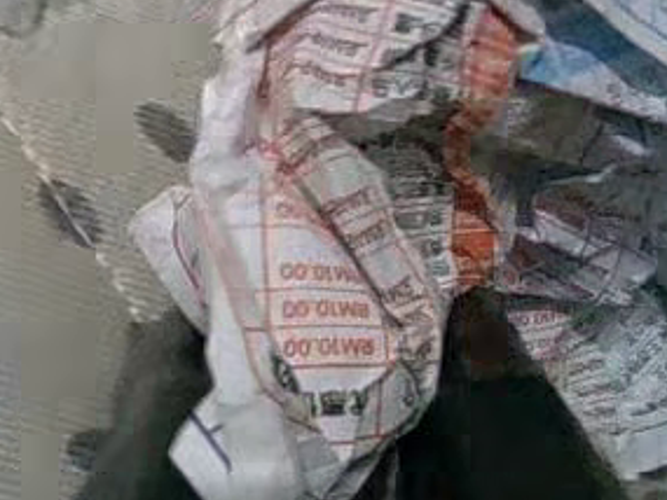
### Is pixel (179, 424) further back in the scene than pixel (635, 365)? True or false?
false

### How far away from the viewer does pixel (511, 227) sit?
10.2 cm

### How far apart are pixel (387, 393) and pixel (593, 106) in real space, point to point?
3.4 cm

